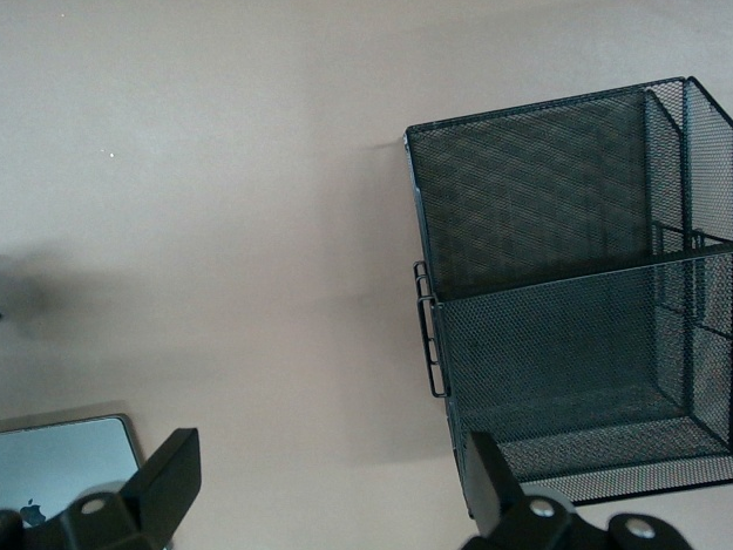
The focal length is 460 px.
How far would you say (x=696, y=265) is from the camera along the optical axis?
16.05 inches

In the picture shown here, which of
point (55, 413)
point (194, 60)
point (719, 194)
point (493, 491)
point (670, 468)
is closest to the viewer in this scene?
point (493, 491)

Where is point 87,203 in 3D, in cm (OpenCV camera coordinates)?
(-30.1, -7.7, 48.7)

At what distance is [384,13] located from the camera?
43.9cm

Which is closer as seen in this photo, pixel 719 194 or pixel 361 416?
pixel 719 194

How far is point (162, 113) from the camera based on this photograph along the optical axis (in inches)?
18.30

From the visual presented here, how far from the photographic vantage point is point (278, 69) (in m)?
0.453

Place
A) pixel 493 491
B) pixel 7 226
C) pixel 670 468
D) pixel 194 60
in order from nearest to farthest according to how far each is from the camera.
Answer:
pixel 493 491 → pixel 670 468 → pixel 194 60 → pixel 7 226

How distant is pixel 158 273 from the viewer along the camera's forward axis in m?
0.503

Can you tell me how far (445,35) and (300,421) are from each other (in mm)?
448

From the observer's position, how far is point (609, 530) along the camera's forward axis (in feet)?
0.323

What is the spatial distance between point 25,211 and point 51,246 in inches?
1.76

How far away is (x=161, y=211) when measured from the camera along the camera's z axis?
48.7cm

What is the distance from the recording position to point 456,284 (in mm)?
494

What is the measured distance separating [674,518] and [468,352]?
0.348 metres

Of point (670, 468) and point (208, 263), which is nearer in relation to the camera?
point (670, 468)

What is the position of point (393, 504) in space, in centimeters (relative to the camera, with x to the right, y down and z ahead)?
(3.4, 28.7, 56.2)

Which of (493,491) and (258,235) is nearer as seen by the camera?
(493,491)

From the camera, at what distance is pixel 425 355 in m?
0.513

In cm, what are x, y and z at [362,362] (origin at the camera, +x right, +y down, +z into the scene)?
(-0.4, 10.1, 52.1)

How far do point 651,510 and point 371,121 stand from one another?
0.575m

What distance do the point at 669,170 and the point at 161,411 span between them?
607 mm

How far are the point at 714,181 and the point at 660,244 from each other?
4.49 inches
